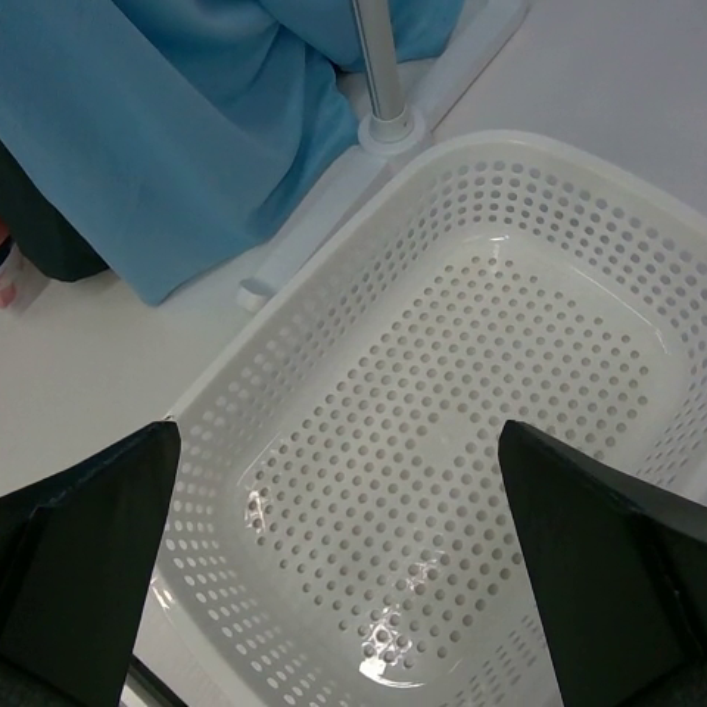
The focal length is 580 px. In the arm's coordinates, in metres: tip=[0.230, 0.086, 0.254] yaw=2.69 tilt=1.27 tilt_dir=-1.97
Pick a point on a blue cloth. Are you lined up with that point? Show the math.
Blue cloth: pixel (176, 124)
Spot straight below the gripper: (400, 534)
Error right in the image ≈ -0.111 m
Error up in the image ≈ 0.217 m
Image right, in the arm's axes = (cos(yaw), sin(yaw)) = (cos(2.69), sin(2.69)) = (-0.900, 0.436)
Image up, in the arm's axes = (-sin(yaw), cos(yaw)) = (-0.436, -0.900)
Move = error right * image right + error up * image up = -0.111 * (-0.900, 0.436) + 0.217 * (-0.436, -0.900) = (0.005, -0.244) m
New position = tip + move = (0.230, 0.086) + (0.005, -0.244) = (0.235, -0.158) m
Distance to move = sqrt(0.005^2 + (-0.244)^2) = 0.244 m
Lined up (within 0.02 m)? 0.244 >= 0.02, so no
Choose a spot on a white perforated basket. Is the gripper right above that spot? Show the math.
White perforated basket: pixel (519, 280)
Spot straight below the gripper: (400, 534)
Error right in the image ≈ 0.094 m
Error up in the image ≈ 0.173 m
Image right, in the arm's axes = (cos(yaw), sin(yaw)) = (cos(2.69), sin(2.69)) = (-0.900, 0.436)
Image up, in the arm's axes = (-sin(yaw), cos(yaw)) = (-0.436, -0.900)
Move = error right * image right + error up * image up = 0.094 * (-0.900, 0.436) + 0.173 * (-0.436, -0.900) = (-0.160, -0.115) m
New position = tip + move = (0.230, 0.086) + (-0.160, -0.115) = (0.070, -0.029) m
Distance to move = sqrt((-0.160)^2 + (-0.115)^2) = 0.197 m
Lined up (within 0.02 m)? 0.197 >= 0.02, so no
